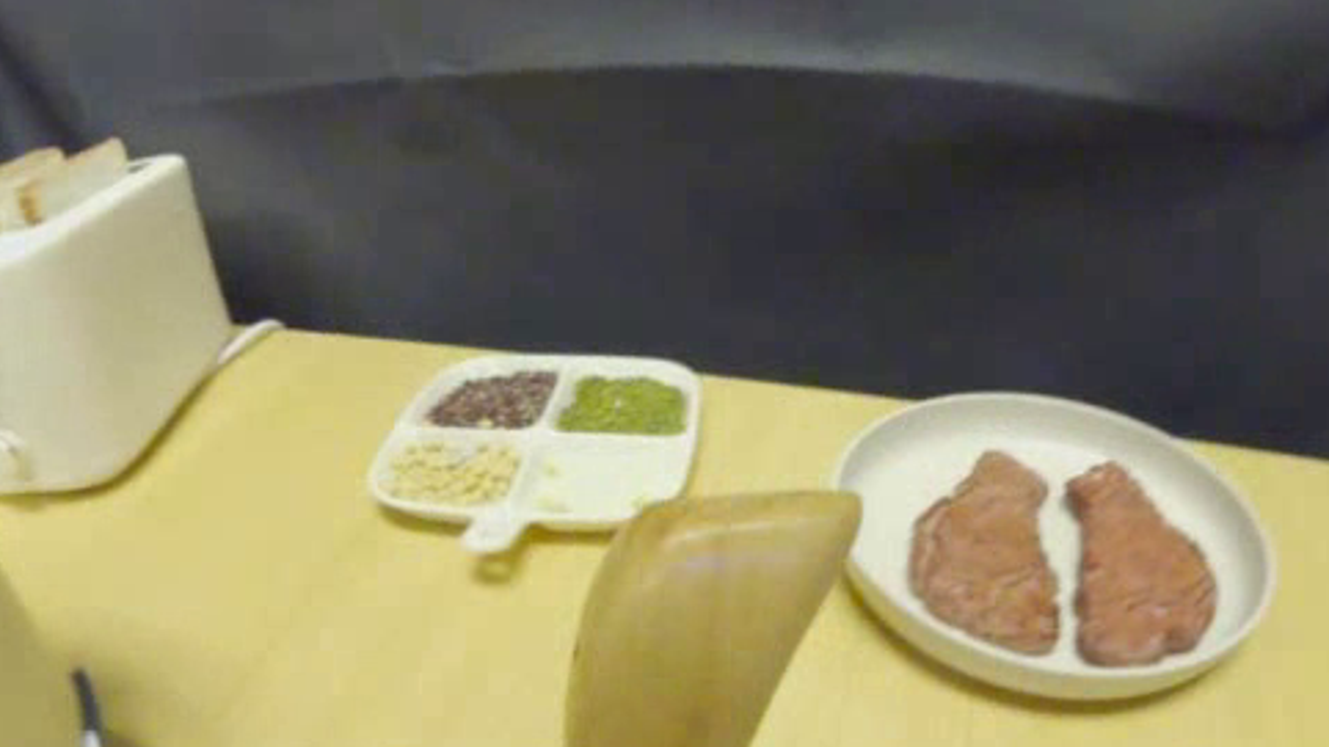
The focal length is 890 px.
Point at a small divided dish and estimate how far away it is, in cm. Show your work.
Position in the image: (588, 475)
Endpoints: (376, 454), (693, 454)
Size in the image = 693 - 376 = 317 px
True size ~ 16.8 cm
Depth = focal length * true size / size in the image = 890 * 16.8 / 317 = 47.2 cm
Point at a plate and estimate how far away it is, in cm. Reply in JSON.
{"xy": [919, 447], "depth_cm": 43.0}
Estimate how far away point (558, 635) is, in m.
0.35
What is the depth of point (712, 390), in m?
0.53
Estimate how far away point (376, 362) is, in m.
0.58
